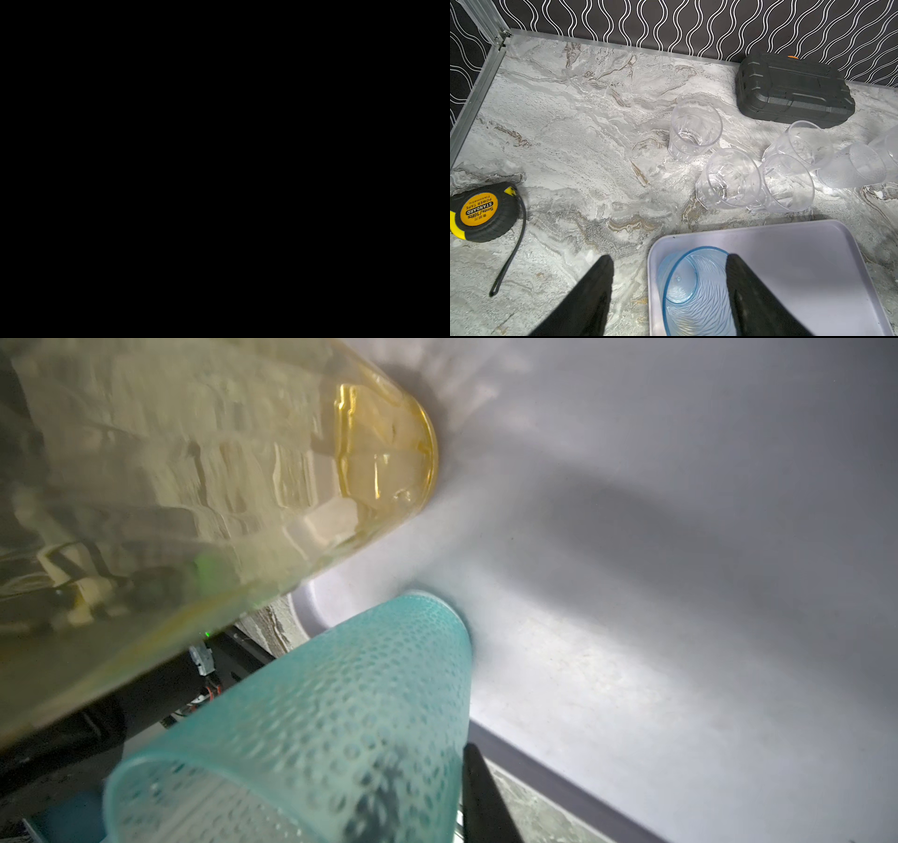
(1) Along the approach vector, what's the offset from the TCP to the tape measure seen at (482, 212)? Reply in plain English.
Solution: Looks like 0.127 metres.
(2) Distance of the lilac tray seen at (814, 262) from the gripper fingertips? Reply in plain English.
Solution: Something like 0.361 metres.
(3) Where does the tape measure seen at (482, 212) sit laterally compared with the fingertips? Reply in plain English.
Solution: Something like 0.246 metres left.
